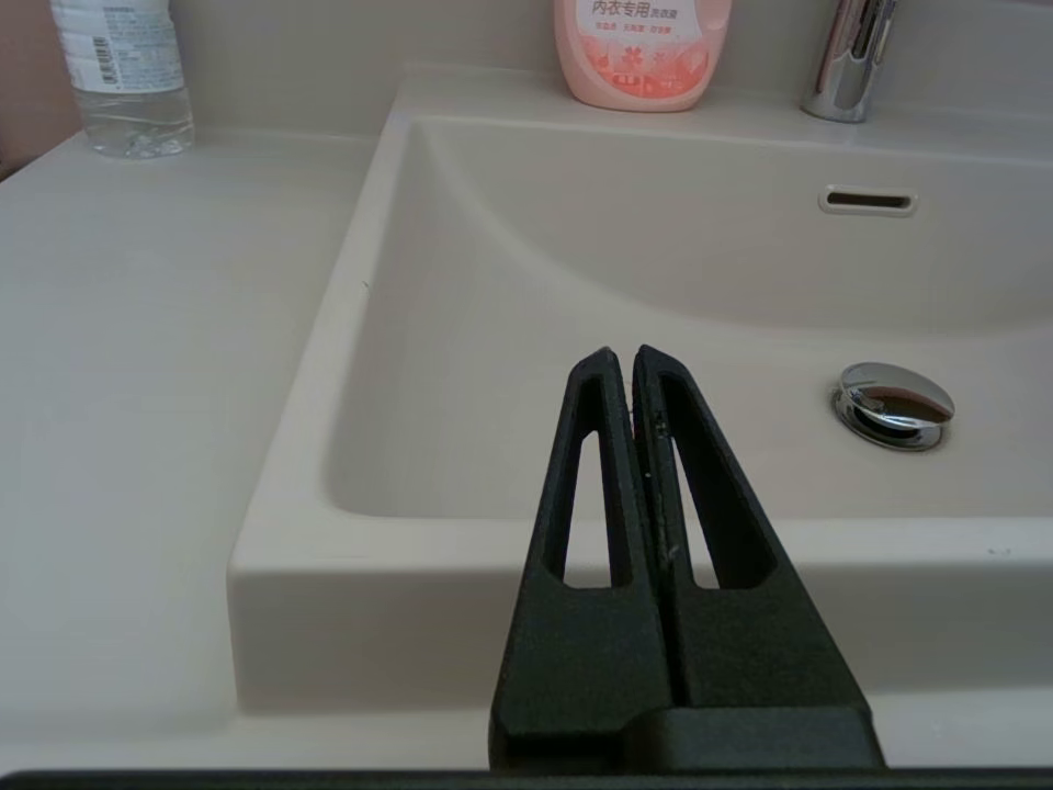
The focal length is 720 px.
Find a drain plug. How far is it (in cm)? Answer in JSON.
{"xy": [895, 407], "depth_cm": 40.7}
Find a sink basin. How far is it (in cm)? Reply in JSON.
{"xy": [1031, 557], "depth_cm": 18.0}
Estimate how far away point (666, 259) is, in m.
0.455
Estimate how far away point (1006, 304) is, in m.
0.484
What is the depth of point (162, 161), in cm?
45.1
